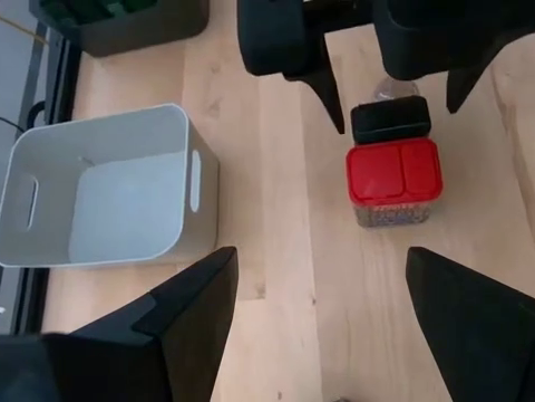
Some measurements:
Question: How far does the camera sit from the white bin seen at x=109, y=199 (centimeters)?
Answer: 40.6 cm

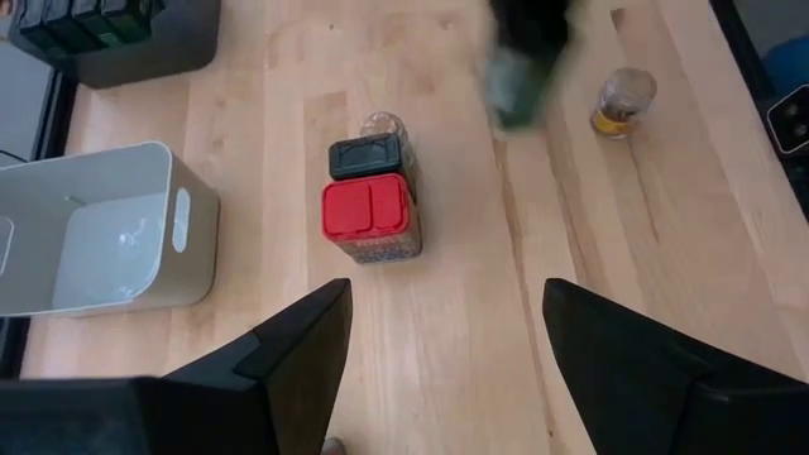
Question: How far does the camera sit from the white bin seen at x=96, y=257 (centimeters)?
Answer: 42.1 cm

